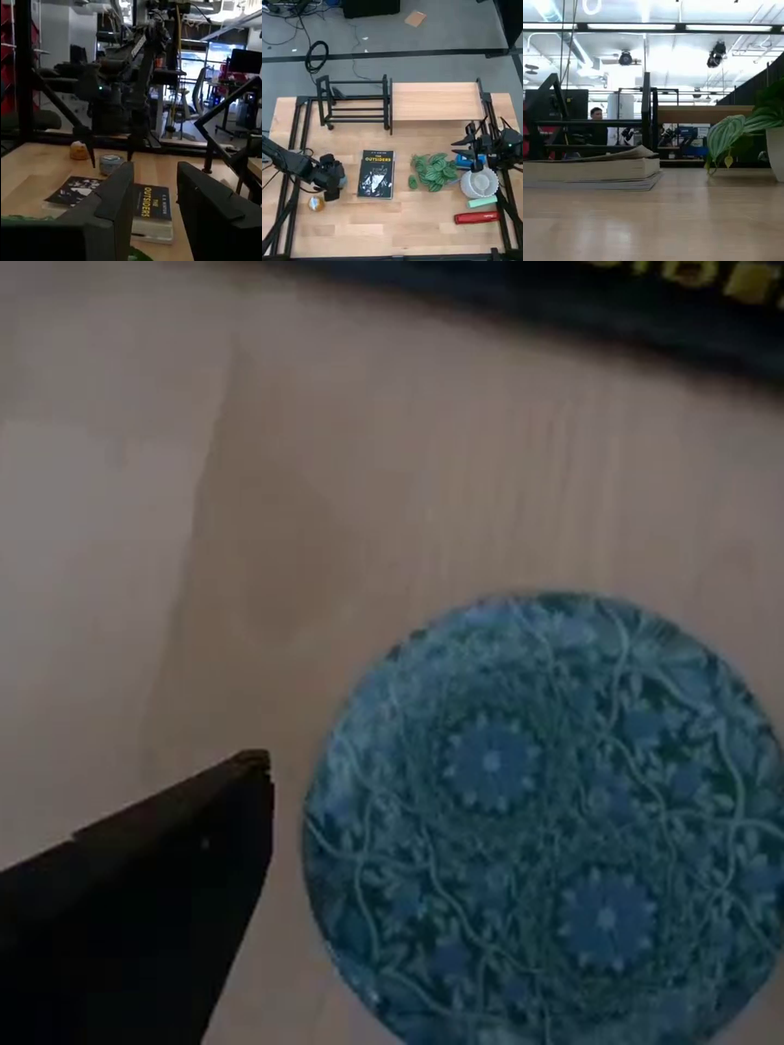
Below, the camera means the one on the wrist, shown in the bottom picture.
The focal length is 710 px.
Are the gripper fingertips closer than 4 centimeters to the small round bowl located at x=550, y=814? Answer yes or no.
yes

